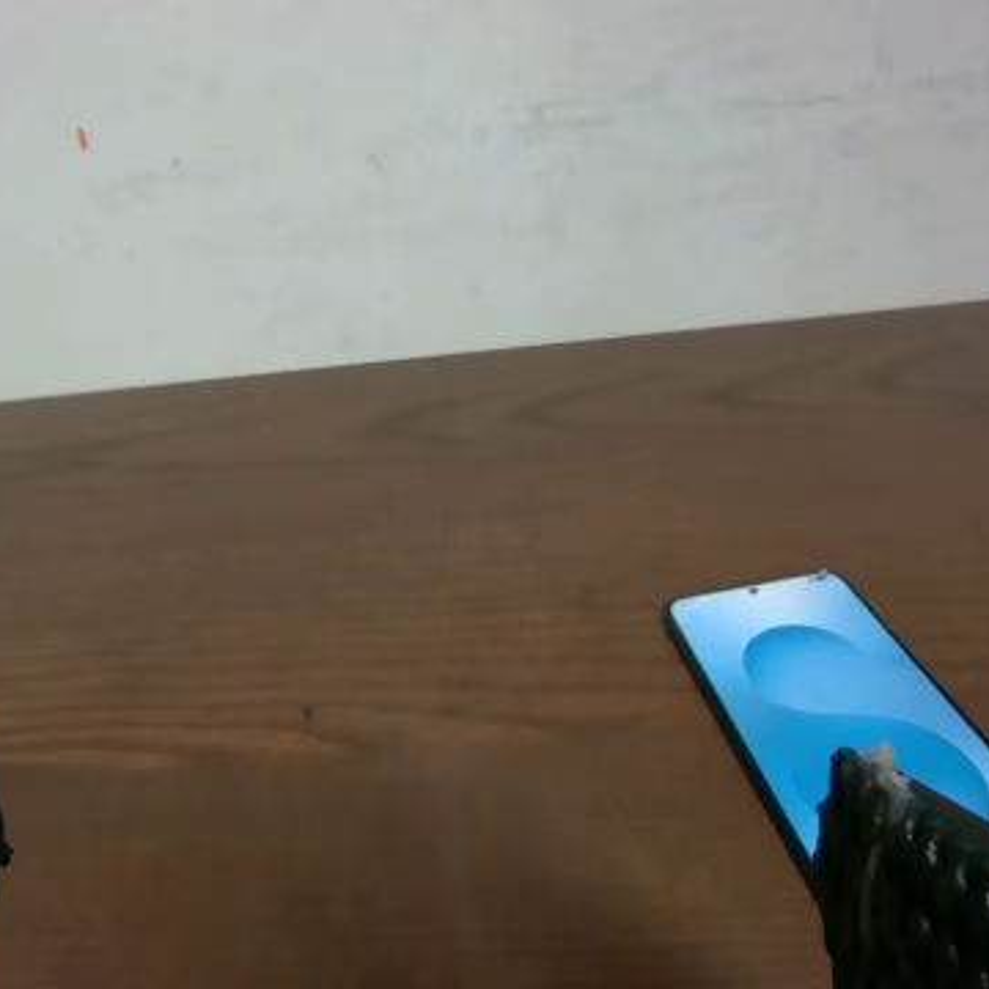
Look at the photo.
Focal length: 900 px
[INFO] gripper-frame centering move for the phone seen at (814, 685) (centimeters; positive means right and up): [13.8, -12.3]
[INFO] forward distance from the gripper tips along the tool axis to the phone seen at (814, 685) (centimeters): 17.8
